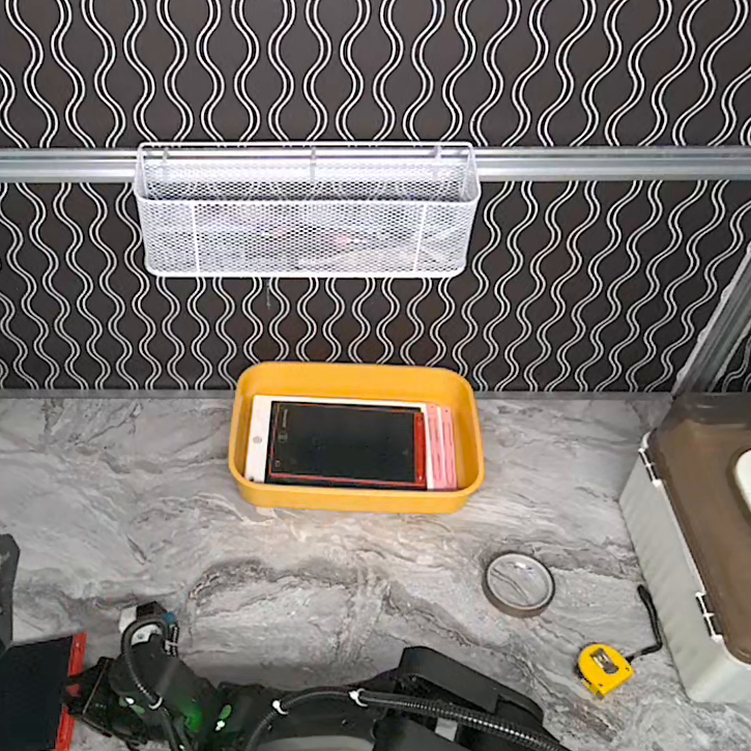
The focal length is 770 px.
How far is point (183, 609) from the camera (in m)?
0.99
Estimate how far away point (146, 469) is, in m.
1.14
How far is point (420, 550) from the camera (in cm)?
104.5
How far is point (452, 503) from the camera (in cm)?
105.5
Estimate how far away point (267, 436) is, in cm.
113.9
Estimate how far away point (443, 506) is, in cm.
106.8
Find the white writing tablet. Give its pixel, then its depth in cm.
(261, 408), 118.0 cm
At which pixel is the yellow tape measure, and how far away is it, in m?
(605, 672), 0.915 m
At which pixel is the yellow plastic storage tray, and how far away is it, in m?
(456, 388), 1.152 m
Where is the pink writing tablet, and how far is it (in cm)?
(442, 456), 112.5 cm
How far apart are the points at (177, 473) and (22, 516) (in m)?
0.23
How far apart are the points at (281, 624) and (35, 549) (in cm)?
35.0
